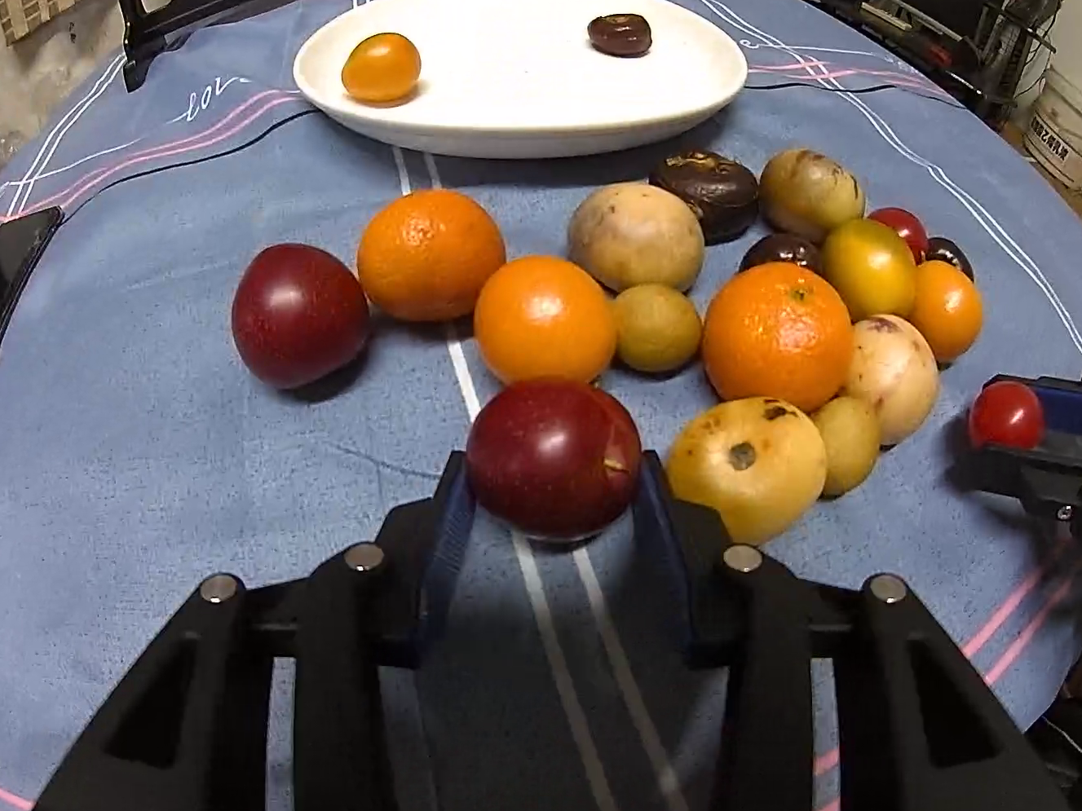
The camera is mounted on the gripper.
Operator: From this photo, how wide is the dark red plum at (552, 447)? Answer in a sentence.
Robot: The breadth of the dark red plum at (552, 447) is about 3.7 cm.
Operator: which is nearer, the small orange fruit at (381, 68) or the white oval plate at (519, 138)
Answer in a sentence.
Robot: Comparing how far the small orange fruit at (381, 68) and the white oval plate at (519, 138) are from the camera, the nearer is the white oval plate.
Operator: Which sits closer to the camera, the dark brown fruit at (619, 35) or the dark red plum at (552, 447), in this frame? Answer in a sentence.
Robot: In the comparison between the dark brown fruit at (619, 35) and the dark red plum at (552, 447), the closer to the camera is the dark red plum.
